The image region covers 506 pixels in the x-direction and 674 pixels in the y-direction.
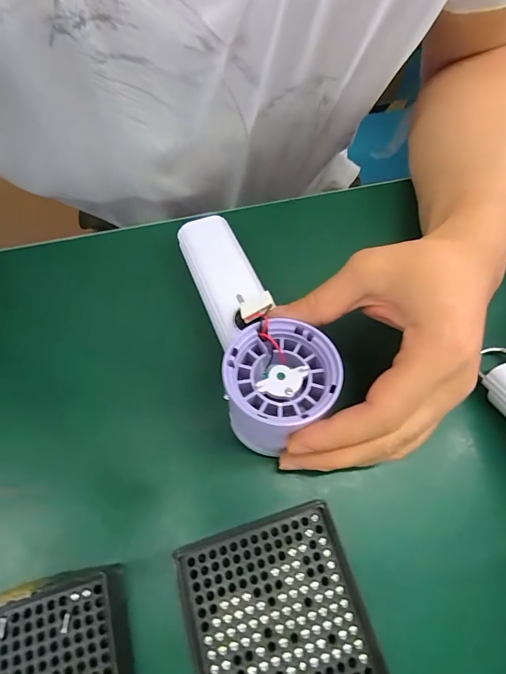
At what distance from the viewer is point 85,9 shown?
19.6 cm

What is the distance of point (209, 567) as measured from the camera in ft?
0.663

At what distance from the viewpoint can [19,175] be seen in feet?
0.980

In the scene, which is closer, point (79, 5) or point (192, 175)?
point (79, 5)

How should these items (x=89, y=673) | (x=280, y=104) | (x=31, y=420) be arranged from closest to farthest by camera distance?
1. (x=89, y=673)
2. (x=280, y=104)
3. (x=31, y=420)

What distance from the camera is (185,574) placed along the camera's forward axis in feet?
0.659

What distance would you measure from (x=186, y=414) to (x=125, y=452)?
0.067 meters

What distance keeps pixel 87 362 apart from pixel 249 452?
180mm

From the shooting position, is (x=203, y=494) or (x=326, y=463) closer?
(x=326, y=463)

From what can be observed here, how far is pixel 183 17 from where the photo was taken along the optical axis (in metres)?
0.195

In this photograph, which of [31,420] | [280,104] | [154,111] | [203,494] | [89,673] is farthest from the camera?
[203,494]

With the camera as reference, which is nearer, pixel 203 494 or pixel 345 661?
pixel 345 661

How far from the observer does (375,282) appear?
195 millimetres

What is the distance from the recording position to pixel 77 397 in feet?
1.132

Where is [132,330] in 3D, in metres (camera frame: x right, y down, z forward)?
(-0.120, -0.006, 0.375)

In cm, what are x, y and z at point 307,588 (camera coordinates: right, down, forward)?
(2.9, 13.3, 19.8)

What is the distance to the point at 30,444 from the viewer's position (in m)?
0.317

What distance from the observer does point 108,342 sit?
36.4cm

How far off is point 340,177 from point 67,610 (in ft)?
1.690

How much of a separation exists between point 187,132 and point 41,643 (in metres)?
0.318

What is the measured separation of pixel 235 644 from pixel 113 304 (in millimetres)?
287

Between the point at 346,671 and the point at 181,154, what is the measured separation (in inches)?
13.35

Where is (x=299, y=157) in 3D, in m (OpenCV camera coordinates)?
(0.044, -0.169, 0.352)
